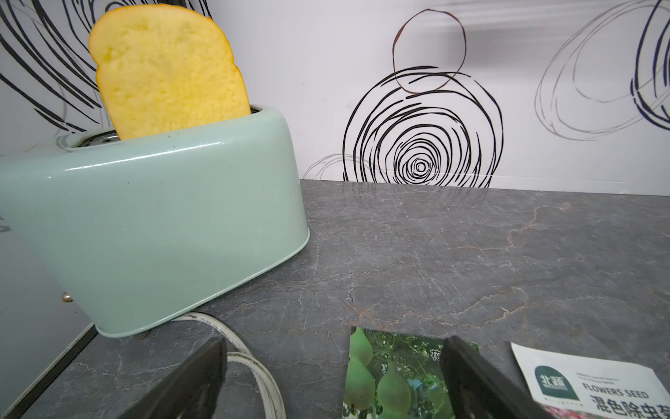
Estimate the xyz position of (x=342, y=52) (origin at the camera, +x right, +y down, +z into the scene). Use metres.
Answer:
(0.017, -0.266, 0.418)

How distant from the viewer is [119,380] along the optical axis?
0.655 feet

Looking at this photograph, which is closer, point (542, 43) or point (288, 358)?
point (288, 358)

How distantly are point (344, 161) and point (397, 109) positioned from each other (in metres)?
0.142

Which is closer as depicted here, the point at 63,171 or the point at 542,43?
the point at 63,171

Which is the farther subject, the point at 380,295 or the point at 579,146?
the point at 579,146

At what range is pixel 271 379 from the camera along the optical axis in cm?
18.7

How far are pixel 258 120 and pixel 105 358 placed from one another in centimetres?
24.8

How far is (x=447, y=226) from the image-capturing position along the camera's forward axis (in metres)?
0.361

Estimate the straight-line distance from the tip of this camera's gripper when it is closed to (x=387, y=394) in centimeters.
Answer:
13.1

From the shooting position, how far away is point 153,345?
22.3cm

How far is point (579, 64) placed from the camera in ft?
1.252

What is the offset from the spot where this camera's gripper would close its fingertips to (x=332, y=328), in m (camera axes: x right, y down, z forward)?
(0.000, 0.058, 0.139)

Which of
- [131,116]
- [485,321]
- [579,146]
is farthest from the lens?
[579,146]

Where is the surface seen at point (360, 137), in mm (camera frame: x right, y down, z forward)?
(59, -145, 485)

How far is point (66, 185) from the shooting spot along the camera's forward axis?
6.09 inches

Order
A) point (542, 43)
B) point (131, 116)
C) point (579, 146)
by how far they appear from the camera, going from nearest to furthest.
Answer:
point (131, 116) < point (542, 43) < point (579, 146)

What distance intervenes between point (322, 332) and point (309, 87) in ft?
1.330

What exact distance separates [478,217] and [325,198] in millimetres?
259

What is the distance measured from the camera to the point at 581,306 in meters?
0.249

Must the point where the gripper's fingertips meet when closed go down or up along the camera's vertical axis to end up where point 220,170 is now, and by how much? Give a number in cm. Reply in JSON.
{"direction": "up", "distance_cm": 8.4}

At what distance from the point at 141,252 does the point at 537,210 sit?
0.538m

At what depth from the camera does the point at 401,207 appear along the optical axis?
15.88 inches

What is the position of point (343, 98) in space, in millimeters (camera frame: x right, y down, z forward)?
(22, -207, 455)

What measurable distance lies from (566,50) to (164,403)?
0.599 meters

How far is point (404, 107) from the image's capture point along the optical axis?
0.449 m

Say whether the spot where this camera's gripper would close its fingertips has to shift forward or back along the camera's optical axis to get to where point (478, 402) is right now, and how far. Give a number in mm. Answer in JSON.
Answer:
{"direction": "back", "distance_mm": 22}
